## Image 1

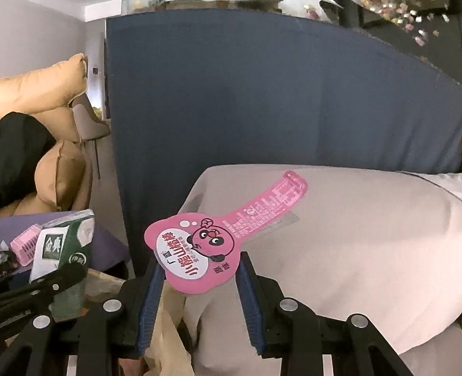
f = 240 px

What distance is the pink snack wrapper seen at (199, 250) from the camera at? Approximately 4.6 inches.
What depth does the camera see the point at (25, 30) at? Approximately 68.5 inches.
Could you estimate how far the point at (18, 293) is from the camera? Approximately 4.3 inches.
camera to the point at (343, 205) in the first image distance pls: Approximately 9.4 inches.
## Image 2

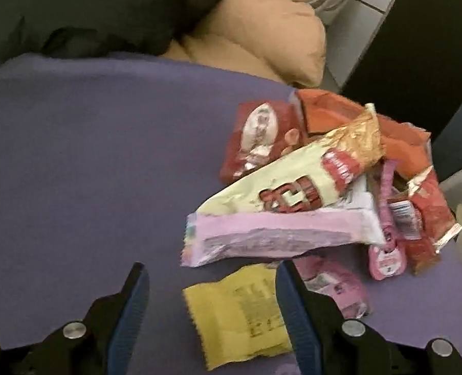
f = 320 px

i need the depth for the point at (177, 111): Approximately 11.9 inches.
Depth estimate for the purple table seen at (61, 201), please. Approximately 7.2 inches.
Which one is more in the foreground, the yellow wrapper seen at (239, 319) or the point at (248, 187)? The yellow wrapper seen at (239, 319).
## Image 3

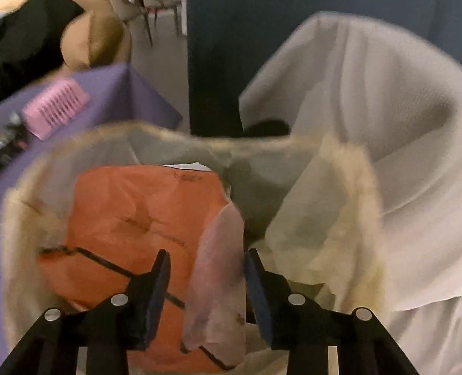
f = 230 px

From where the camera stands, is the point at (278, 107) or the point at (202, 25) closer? The point at (202, 25).
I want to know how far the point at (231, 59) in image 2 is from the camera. Approximately 20.9 inches.
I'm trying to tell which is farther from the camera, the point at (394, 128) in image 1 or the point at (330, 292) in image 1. The point at (394, 128) in image 1.
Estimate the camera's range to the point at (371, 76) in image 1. Approximately 14.6 inches.
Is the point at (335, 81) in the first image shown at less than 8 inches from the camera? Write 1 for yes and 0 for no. 0
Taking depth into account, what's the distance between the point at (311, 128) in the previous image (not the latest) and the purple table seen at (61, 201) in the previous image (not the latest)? Approximately 8.3 inches.
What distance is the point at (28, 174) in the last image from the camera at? Approximately 4.1 inches.
